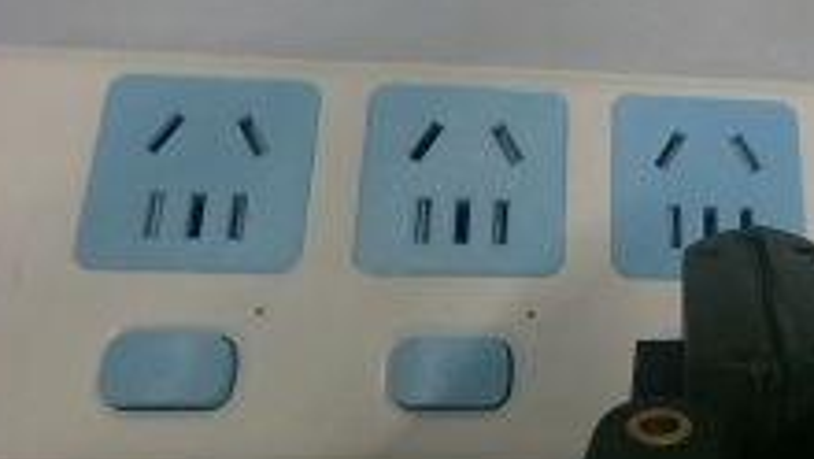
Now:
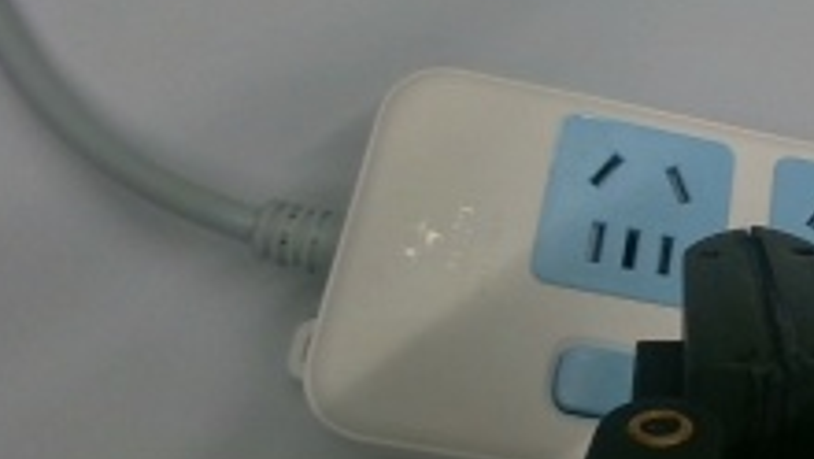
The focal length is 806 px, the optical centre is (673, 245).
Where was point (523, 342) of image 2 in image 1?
[68, 339]
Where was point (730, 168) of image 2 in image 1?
[316, 108]
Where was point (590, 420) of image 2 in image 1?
[152, 413]
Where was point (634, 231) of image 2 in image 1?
[199, 196]
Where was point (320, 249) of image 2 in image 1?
out of view
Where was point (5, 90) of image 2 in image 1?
out of view
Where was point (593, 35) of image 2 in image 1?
out of view
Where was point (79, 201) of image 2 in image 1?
out of view
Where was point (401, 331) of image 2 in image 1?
out of view
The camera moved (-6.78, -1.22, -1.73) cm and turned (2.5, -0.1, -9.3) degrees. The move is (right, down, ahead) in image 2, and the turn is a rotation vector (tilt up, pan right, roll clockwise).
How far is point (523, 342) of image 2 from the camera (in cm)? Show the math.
Match in image 1: (68, 339)
Lens distortion: small
With the camera's turn undone = (68, 339) rotated by (-2.5, 0.1, 9.3) degrees = (58, 275)
Disparity in x = 58 − 523 = -465 px
Pixels from centre = 58 − 673 = -615 px
Depth = (focal length × move right − pixels from centre × move ahead) / disparity = (806 × (-6.78) − (-615) × (-1.73)) / (-465) = (-5464.68 − 1063.95) / (-465) = -6528.63 / (-465) = 14.0 cm
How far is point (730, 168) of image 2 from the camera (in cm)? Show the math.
Match in image 1: (316, 108)
Lens distortion: small
With the camera's turn undone = (316, 108) rotated by (-2.5, 0.1, 9.3) degrees = (344, 89)
Disparity in x = 344 − 730 = -386 px
Pixels from centre = 344 − 673 = -329 px
Depth = (focal length × move right − pixels from centre × move ahead) / disparity = (806 × (-6.78) − (-329) × (-1.73)) / (-386) = (-5464.68 − 569.17) / (-386) = -6033.85 / (-386) = 15.6 cm
